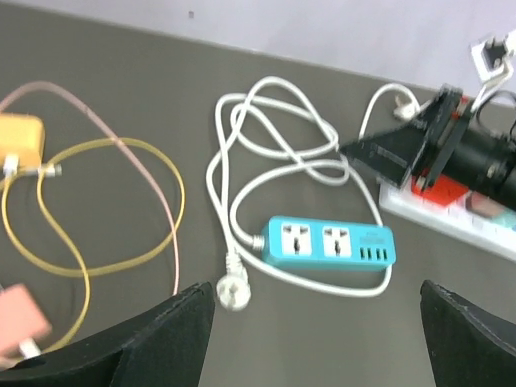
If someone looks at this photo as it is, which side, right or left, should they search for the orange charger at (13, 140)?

left

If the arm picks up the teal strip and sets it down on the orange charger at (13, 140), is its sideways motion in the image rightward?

no

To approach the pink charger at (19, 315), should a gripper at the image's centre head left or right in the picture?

left

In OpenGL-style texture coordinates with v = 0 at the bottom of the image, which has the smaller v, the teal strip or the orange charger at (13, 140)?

the teal strip

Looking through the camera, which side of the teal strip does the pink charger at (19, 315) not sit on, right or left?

right

